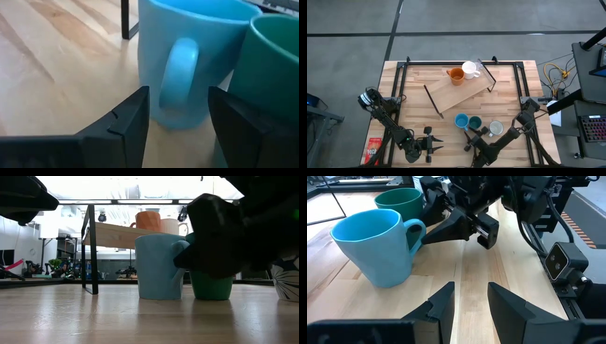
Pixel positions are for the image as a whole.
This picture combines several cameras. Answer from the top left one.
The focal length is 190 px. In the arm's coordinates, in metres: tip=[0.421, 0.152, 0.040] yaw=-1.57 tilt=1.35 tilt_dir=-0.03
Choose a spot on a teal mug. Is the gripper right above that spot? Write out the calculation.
Teal mug: pixel (296, 74)
Spot straight below the gripper: (184, 94)
Gap right in the picture: about 0.028 m
Gap up in the picture: about -0.030 m (as if seen from straight overhead; perspective puts the point's pixel above the landing spot)
Picture right, in the arm's axes = (cos(yaw), sin(yaw)) = (cos(-1.57), sin(-1.57)) = (0.001, -1.000)
Picture up, in the arm's axes = (-sin(yaw), cos(yaw)) = (1.000, 0.001)
Move = gap right * picture right + gap up * picture up = 0.028 * (0.001, -1.000) + (-0.030) * (1.000, 0.001) = (-0.030, -0.028) m
Target = tip + move = (0.421, 0.152) + (-0.030, -0.028) = (0.391, 0.124) m
Distance to move = sqrt((-0.030)^2 + (-0.028)^2) = 0.041 m
Lined up (within 0.02 m)? 0.041 >= 0.02, so no
